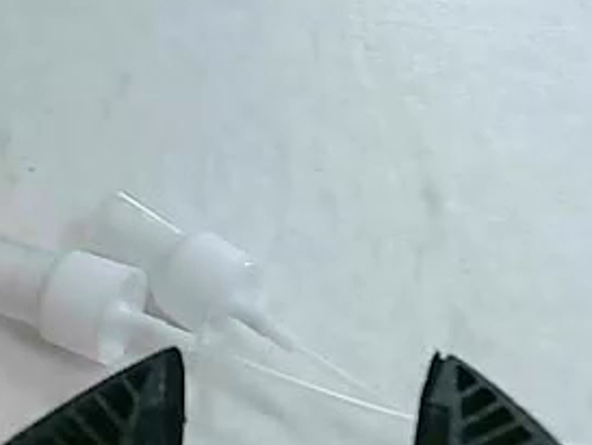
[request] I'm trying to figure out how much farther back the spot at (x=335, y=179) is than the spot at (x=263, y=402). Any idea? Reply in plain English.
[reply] The spot at (x=335, y=179) sits 0.052 metres further back.
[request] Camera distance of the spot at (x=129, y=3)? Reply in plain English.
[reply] I'd estimate 0.337 metres.
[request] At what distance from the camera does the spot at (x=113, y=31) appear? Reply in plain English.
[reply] The camera is 0.327 metres from the spot at (x=113, y=31).
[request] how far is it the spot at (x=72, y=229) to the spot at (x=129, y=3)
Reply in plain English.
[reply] About 0.103 metres.
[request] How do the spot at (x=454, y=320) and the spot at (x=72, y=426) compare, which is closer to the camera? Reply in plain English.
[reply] The spot at (x=72, y=426), I think.
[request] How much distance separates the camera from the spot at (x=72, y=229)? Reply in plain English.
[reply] 0.270 metres or so.
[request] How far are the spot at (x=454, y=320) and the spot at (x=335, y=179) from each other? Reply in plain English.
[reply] The distance is about 0.057 metres.
